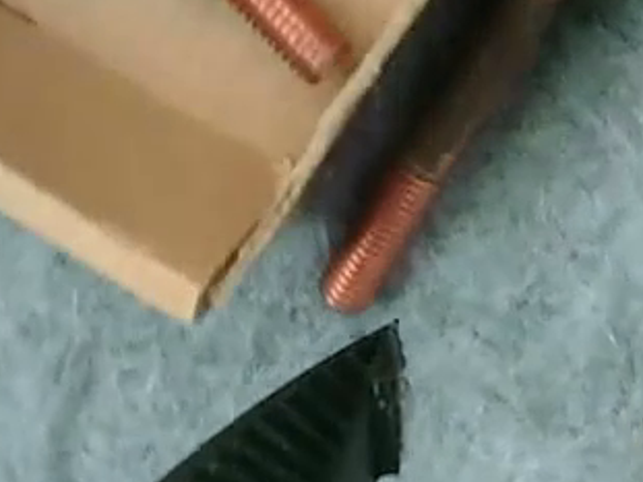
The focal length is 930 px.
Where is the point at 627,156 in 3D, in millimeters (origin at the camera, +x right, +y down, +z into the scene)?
(47, -13, 139)

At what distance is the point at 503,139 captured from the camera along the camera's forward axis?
14.3 cm

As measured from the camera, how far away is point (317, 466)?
0.345 ft

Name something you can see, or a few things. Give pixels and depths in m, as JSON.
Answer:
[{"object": "bolt", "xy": [464, 85], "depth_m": 0.136}, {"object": "cardboard box", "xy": [21, 137], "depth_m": 0.135}]

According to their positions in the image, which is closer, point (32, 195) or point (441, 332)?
point (32, 195)

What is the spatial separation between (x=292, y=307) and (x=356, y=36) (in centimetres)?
4.8

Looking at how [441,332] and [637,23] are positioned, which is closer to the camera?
[637,23]

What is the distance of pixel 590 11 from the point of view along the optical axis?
5.26 inches

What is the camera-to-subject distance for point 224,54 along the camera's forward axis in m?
0.150

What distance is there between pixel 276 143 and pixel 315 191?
1.0cm

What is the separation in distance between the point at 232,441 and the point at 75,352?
0.079 metres

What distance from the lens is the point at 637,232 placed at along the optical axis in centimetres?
14.2

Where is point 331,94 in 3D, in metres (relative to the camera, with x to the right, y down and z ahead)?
(0.002, -0.023, 0.148)

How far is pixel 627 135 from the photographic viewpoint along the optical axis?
0.452 ft

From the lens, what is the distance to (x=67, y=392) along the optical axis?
0.592ft

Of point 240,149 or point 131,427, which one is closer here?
point 240,149

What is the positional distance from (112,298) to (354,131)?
0.180 ft

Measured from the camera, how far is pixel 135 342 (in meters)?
0.173
